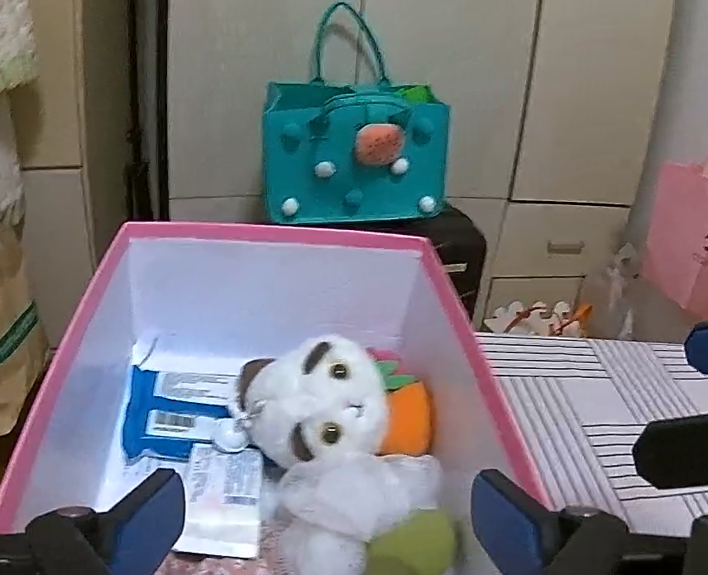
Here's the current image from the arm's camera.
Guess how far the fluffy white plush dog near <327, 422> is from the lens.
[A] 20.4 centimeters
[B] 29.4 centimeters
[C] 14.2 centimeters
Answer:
[B] 29.4 centimeters
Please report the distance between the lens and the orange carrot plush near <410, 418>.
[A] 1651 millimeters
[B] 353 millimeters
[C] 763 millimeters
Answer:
[B] 353 millimeters
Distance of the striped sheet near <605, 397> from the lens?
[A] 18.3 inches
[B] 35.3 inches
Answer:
[A] 18.3 inches
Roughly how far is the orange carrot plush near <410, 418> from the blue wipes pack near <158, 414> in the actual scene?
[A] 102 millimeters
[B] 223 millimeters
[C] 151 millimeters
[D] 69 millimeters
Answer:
[C] 151 millimeters
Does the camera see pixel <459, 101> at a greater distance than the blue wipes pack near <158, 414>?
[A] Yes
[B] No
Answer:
[A] Yes
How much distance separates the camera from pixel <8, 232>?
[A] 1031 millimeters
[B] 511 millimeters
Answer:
[A] 1031 millimeters
